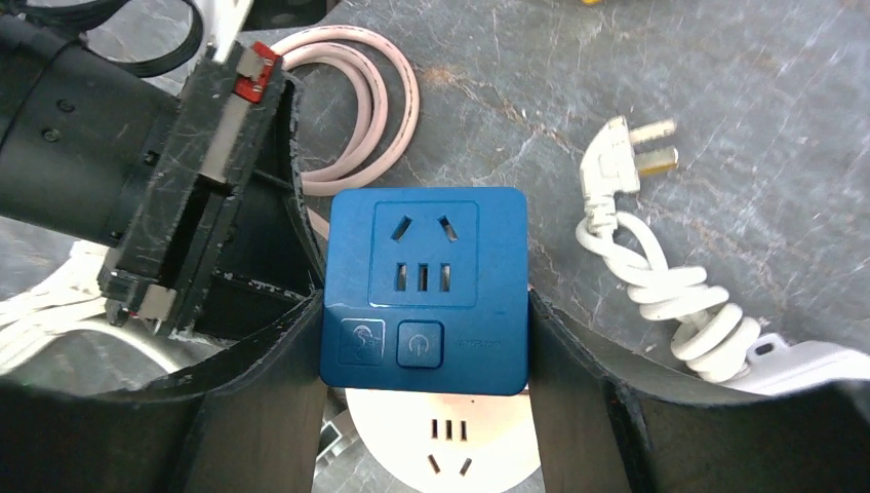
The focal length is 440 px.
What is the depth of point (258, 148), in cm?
14.9
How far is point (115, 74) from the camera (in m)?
0.14
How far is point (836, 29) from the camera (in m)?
0.20
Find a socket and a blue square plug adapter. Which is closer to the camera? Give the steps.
Socket: at (451, 442), depth: about 18.9 cm
Blue square plug adapter: at (427, 257), depth: about 12.4 cm
Comparison: 12.4 < 18.9
Closer to the camera: blue square plug adapter
